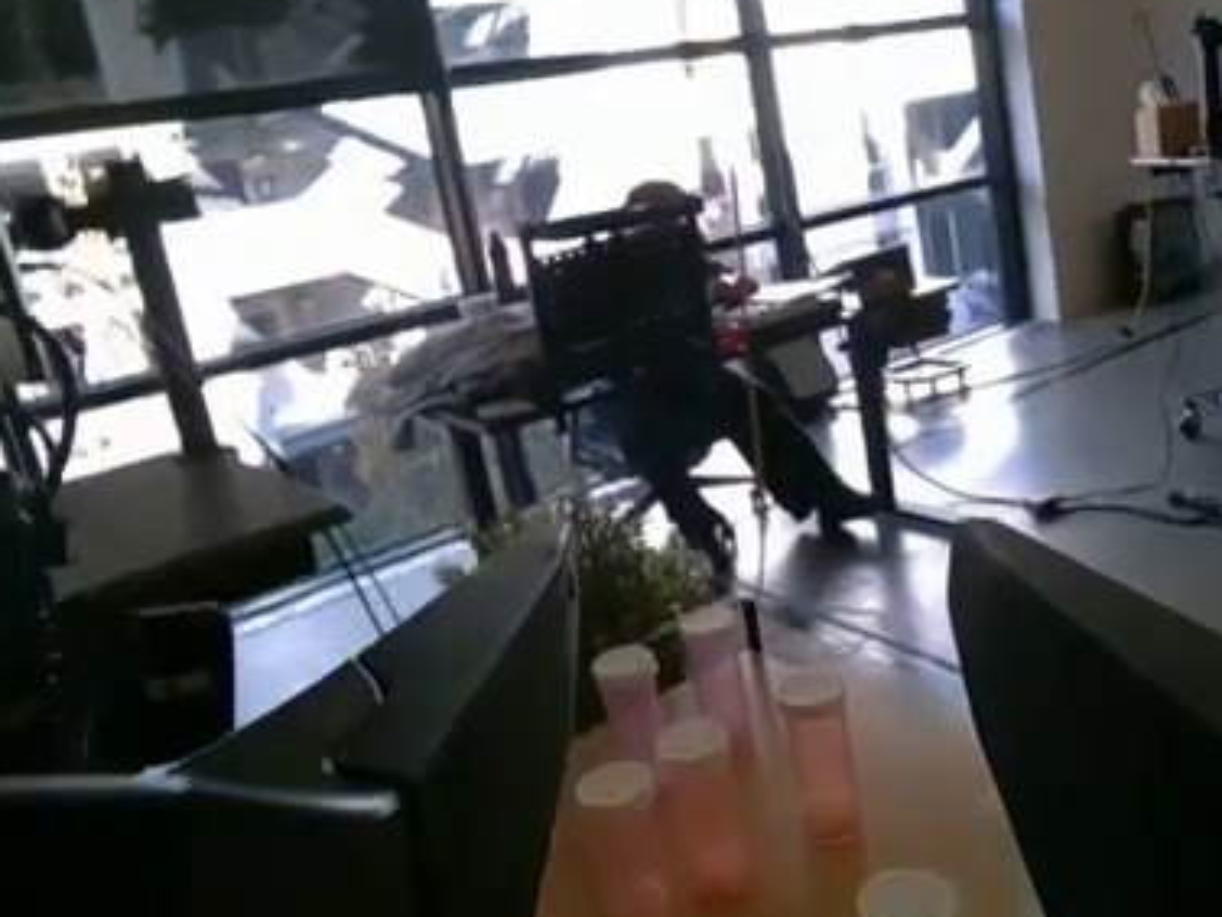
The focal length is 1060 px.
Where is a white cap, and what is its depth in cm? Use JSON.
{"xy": [908, 899], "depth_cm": 28.4}
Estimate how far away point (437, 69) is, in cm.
376.1
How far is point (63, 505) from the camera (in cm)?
124.0
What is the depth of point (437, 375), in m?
2.654
